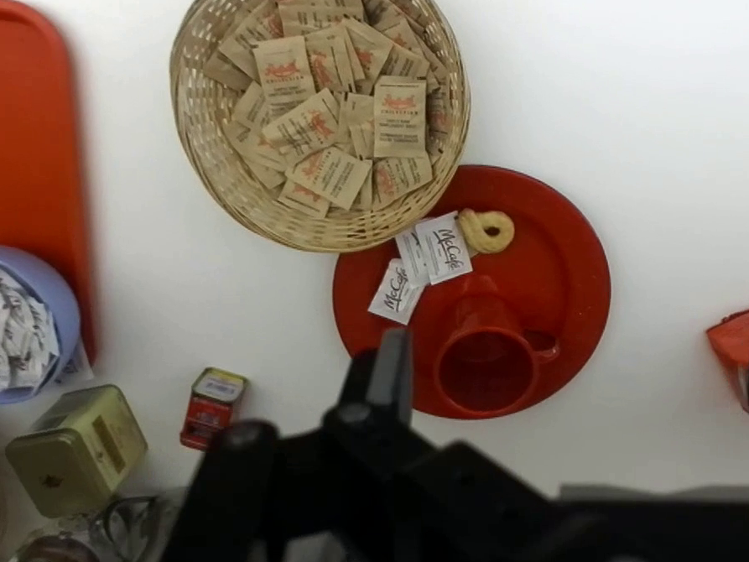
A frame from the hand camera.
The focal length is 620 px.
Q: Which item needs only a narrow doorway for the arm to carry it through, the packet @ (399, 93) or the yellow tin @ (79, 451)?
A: The packet.
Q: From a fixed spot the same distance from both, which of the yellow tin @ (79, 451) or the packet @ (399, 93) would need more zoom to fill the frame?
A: The packet.
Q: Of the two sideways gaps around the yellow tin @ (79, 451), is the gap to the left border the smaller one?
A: Yes.
